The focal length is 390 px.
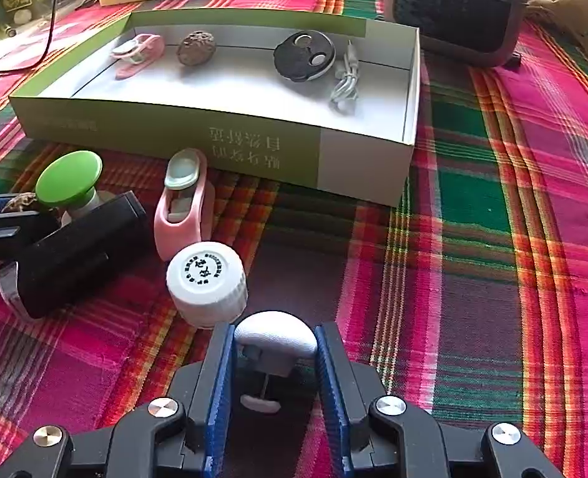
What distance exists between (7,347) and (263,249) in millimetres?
119

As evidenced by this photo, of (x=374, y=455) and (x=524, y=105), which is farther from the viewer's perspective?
(x=524, y=105)

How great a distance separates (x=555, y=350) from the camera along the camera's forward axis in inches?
4.90

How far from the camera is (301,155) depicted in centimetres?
16.2

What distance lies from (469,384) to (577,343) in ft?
0.191

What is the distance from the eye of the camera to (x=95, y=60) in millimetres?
252

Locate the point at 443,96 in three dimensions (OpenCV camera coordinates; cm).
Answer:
(10.4, -9.7, 23.8)

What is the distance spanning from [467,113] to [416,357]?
0.173m

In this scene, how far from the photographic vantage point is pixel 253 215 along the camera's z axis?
0.168 metres

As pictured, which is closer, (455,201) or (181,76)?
(455,201)

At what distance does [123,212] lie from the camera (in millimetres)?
135

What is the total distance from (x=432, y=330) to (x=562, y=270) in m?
0.078

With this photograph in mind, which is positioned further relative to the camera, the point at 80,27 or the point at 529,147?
the point at 80,27

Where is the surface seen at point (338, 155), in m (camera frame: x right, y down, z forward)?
(0.018, -0.034, 0.156)

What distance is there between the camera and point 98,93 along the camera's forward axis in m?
0.243

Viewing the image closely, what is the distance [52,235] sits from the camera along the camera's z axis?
0.420 feet

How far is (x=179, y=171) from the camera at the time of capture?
6.01 inches

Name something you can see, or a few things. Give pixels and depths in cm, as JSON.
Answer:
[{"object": "white mushroom-shaped knob", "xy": [275, 334], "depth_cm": 11.0}, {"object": "cap", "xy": [206, 280], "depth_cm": 12.6}]
